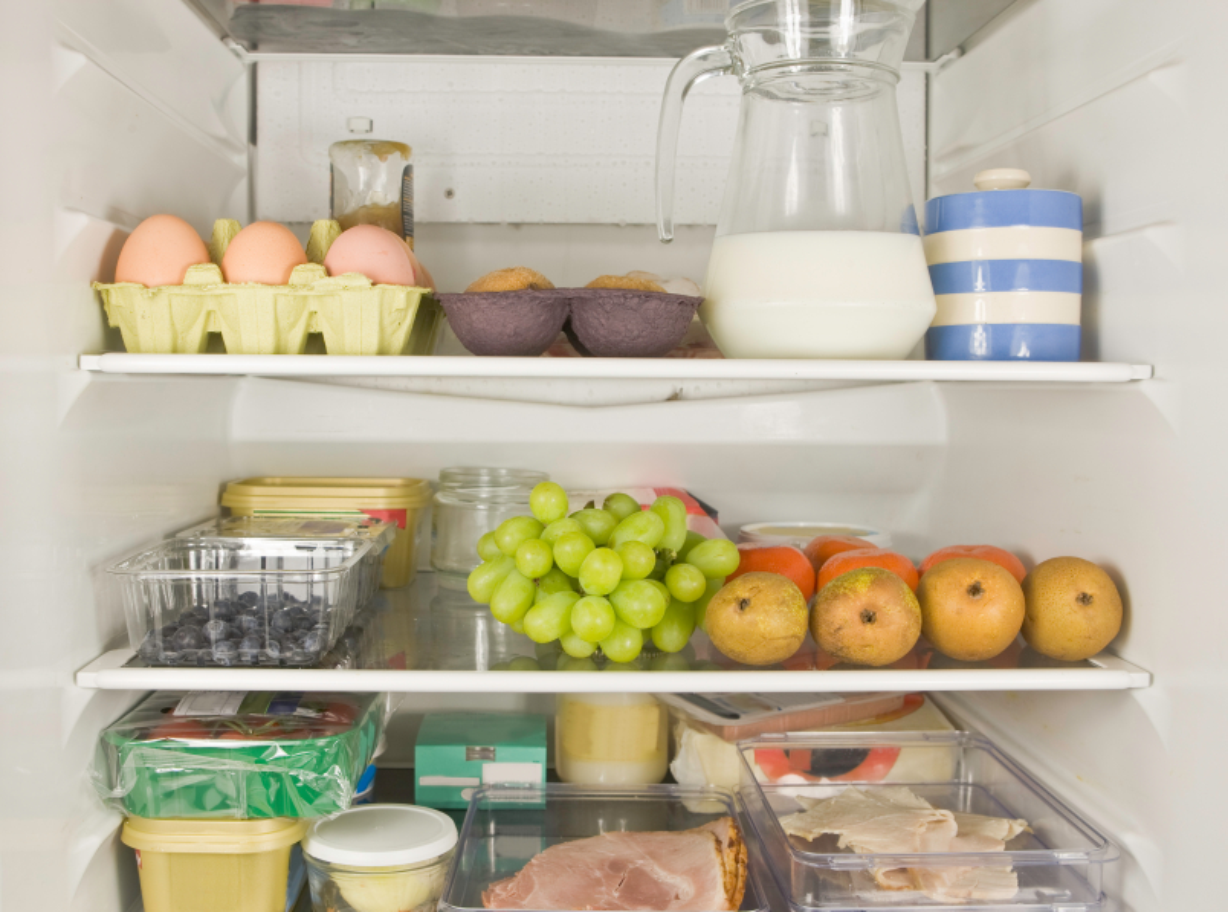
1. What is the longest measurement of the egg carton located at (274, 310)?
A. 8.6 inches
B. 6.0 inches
B
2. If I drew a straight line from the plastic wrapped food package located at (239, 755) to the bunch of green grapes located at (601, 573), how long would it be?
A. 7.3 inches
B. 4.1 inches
A
